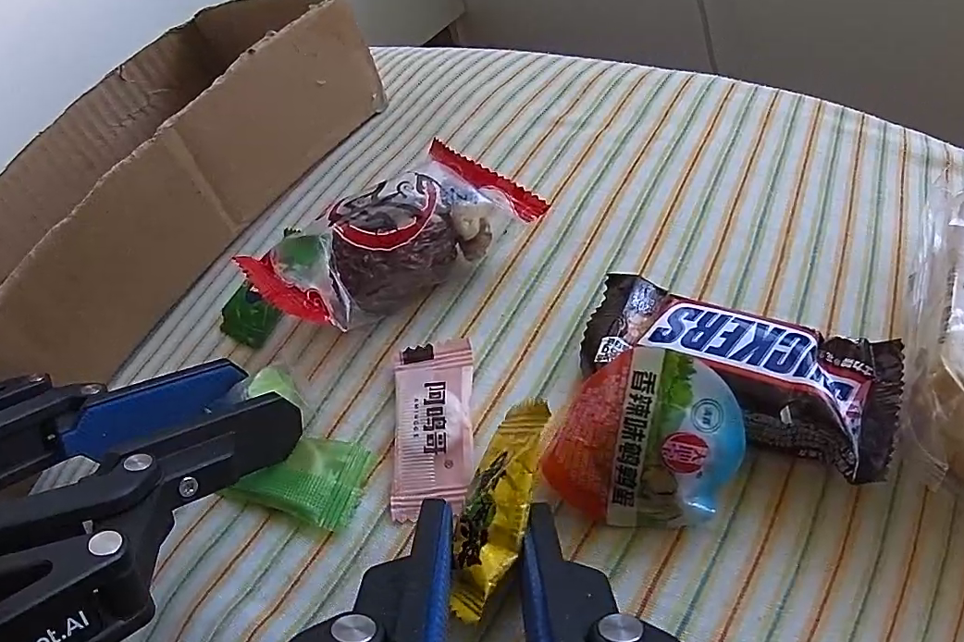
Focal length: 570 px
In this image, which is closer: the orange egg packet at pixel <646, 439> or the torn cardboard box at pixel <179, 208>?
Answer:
orange egg packet
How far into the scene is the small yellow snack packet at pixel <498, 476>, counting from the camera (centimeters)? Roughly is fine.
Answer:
11
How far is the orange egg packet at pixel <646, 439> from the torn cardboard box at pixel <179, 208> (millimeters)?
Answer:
174
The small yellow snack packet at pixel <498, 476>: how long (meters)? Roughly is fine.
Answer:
0.05
